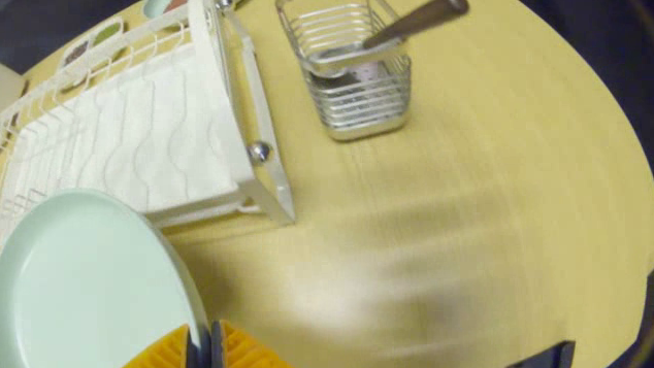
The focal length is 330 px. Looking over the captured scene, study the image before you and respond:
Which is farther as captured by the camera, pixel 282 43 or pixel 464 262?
pixel 282 43

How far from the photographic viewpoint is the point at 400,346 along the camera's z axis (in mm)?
191

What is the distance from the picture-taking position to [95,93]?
359 mm

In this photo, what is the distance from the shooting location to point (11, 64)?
503 mm

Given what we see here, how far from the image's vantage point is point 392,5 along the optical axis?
331 millimetres

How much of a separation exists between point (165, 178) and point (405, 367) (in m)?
0.269

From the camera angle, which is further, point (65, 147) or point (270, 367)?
point (65, 147)

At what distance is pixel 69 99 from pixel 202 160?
318 millimetres

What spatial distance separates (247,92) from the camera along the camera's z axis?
11.85 inches

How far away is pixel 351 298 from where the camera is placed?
0.212 metres

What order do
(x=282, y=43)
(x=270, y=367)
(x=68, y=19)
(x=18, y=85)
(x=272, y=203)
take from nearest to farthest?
(x=270, y=367) → (x=272, y=203) → (x=282, y=43) → (x=18, y=85) → (x=68, y=19)

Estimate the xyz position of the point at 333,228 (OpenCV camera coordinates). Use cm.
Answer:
(0.6, 3.6, 24.0)

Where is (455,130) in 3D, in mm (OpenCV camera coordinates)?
(112, -50, 262)

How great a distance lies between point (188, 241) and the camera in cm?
24.9

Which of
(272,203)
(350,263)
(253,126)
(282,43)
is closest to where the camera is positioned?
(272,203)

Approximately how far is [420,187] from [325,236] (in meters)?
0.083

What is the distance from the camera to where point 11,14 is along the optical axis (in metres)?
0.391

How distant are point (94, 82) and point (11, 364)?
1.451ft

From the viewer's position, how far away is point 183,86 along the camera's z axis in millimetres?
331

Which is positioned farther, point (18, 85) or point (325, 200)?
point (18, 85)

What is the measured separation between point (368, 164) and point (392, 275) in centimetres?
9.7

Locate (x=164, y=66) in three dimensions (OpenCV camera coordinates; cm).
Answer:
(-18.9, -17.3, 35.5)

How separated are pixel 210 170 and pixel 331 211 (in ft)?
0.371
